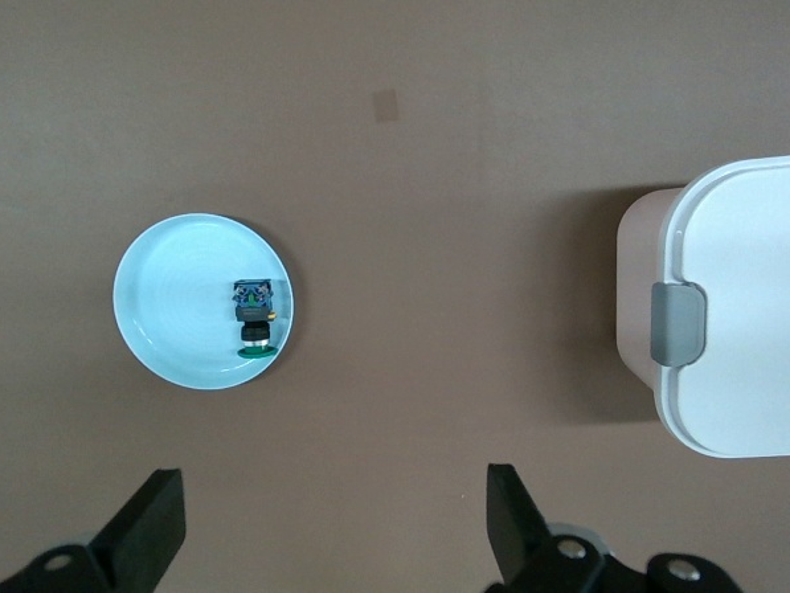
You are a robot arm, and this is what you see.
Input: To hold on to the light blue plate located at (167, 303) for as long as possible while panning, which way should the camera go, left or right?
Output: Left.
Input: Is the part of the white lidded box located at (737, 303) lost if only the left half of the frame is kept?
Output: Yes.
